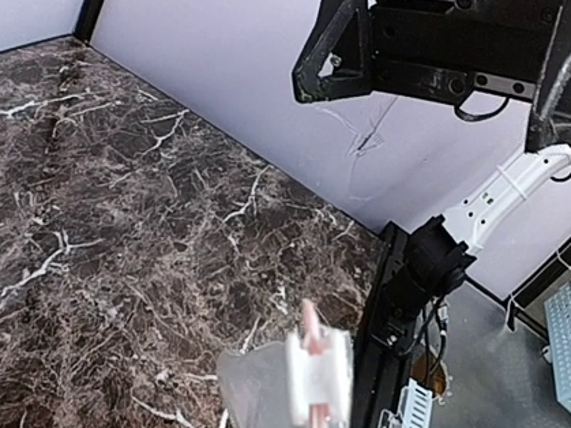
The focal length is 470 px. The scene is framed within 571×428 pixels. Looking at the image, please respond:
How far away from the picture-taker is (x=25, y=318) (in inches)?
14.75

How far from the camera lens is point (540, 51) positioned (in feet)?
0.630

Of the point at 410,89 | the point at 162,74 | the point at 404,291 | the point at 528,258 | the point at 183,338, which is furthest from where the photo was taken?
the point at 162,74

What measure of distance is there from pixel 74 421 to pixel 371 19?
14.21 inches

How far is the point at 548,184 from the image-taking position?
0.708 m

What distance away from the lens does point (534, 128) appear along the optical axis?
135 mm

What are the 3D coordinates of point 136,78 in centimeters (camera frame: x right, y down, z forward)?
(-26.8, -24.6, 79.5)

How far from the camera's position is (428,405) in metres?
0.534

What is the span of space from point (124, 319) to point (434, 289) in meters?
0.374

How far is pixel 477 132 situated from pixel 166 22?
1.948ft

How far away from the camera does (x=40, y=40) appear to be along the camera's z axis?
2.483 ft

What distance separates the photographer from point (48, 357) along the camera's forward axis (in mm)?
360

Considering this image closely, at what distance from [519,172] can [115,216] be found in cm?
48.4

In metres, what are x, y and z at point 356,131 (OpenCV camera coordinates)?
(0.122, -0.143, 0.796)

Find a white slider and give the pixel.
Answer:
(320, 376)

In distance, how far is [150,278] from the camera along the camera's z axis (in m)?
0.485

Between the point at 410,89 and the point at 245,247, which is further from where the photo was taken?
the point at 245,247

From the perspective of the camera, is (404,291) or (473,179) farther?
(473,179)
